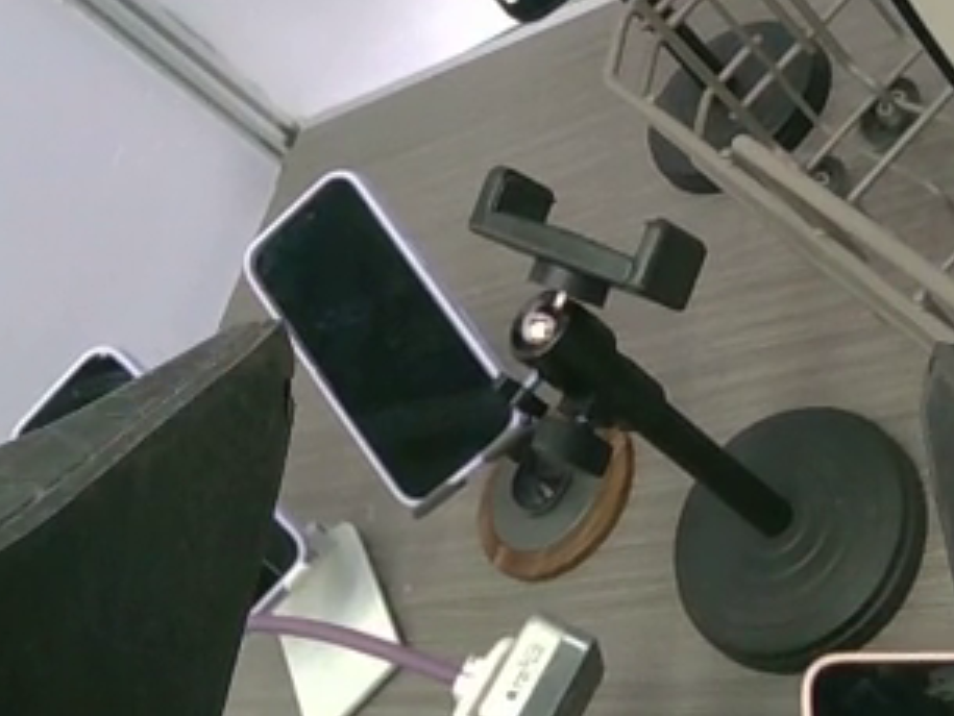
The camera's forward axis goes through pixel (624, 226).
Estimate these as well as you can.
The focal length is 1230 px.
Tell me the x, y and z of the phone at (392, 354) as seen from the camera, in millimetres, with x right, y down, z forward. (-105, 58, 555)
